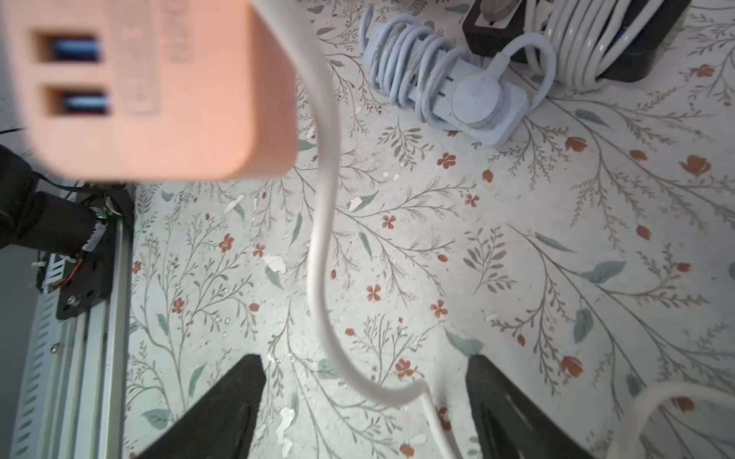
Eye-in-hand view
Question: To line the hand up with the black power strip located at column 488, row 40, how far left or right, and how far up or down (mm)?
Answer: Go 122 mm right and 127 mm up.

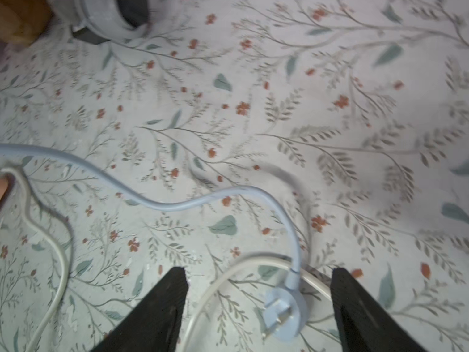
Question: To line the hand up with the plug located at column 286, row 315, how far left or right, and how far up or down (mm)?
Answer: Go 23 mm right and 99 mm down.

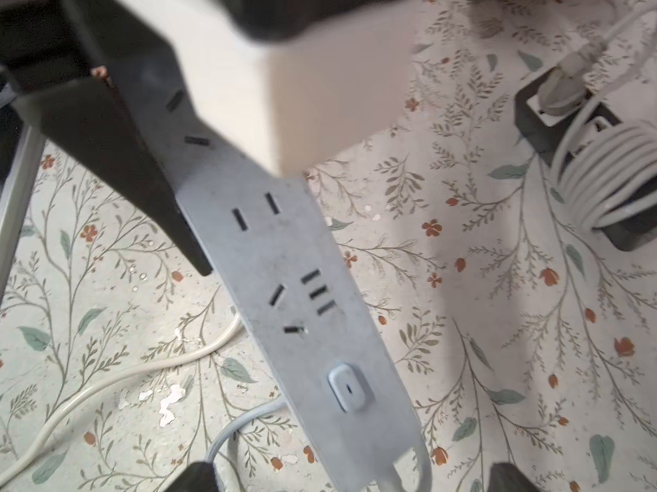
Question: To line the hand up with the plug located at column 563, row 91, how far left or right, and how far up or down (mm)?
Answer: Go 170 mm right and 84 mm up.

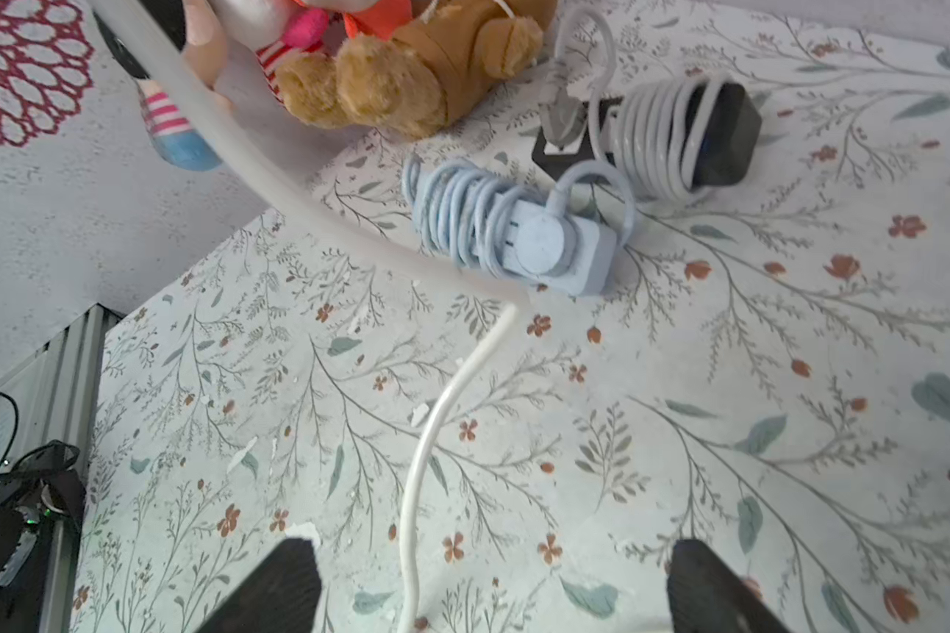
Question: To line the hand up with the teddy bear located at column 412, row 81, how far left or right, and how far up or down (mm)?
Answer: Go 74 mm left and 46 mm up.

